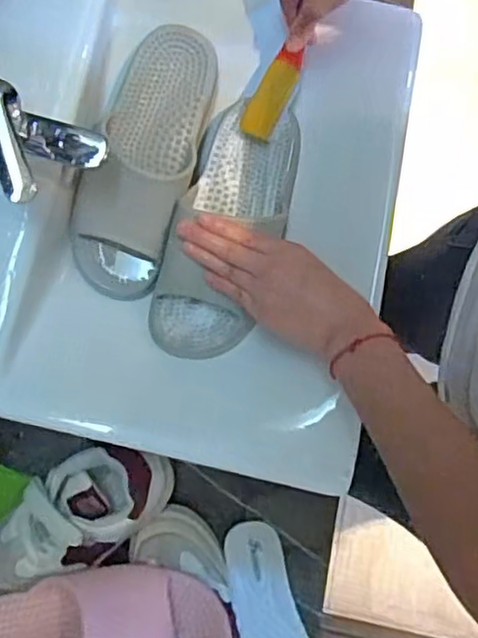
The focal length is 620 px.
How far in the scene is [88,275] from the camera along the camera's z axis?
0.581 meters

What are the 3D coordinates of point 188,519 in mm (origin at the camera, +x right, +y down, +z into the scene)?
(-51, 183, 620)

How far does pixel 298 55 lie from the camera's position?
54.8cm

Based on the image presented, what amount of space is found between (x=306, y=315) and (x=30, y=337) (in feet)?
0.779

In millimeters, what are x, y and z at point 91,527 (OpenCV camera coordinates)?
(-127, 171, 549)

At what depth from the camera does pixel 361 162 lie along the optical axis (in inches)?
23.24

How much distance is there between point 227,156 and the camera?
1.925 ft

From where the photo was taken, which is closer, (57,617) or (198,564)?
(57,617)

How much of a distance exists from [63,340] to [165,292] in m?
0.101

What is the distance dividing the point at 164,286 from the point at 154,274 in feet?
0.067

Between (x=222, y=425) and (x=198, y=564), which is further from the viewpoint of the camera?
(x=198, y=564)

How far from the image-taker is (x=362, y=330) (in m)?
0.498

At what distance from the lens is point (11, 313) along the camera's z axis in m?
0.525

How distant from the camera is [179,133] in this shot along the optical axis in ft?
1.881

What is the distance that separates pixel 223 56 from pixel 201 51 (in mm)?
41

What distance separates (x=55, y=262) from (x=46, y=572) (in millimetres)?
270

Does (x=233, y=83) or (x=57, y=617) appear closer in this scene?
(x=57, y=617)

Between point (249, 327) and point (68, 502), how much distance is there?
0.724 ft

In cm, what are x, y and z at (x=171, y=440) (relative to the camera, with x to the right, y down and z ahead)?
(-5.9, 9.7, 53.7)

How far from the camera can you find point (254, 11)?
0.576m

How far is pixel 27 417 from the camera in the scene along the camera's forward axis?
20.36 inches
